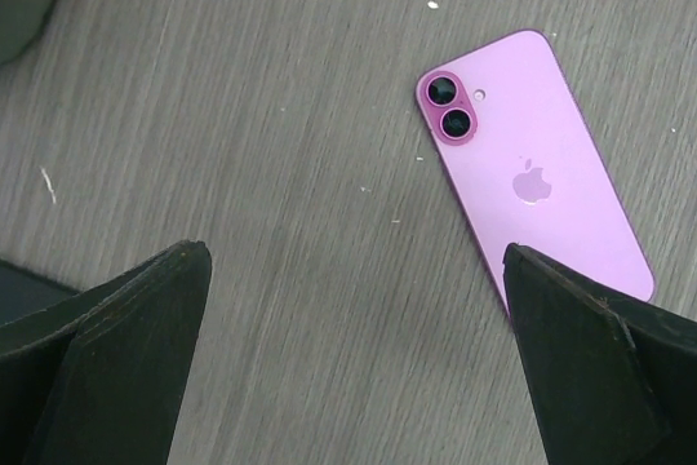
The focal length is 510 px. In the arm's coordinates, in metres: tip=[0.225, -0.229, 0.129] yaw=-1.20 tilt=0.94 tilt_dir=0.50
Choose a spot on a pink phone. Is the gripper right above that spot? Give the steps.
Pink phone: pixel (516, 149)
Where the gripper would land: (395, 238)
Gap right in the image ≈ 0.061 m
Gap up in the image ≈ 0.045 m
Image right, in the arm's axes = (cos(yaw), sin(yaw)) = (cos(-1.20), sin(-1.20)) = (0.362, -0.932)
Image up, in the arm's axes = (-sin(yaw), cos(yaw)) = (0.932, 0.362)
Move = gap right × image right + gap up × image up = 0.061 × (0.362, -0.932) + 0.045 × (0.932, 0.362) = (0.064, -0.041) m
Target = tip + move = (0.225, -0.229) + (0.064, -0.041) = (0.289, -0.270) m
Distance to move = √(0.064² + (-0.041)²) = 0.076 m
Lined up (within 0.02 m)? 0.076 ≥ 0.02, so no
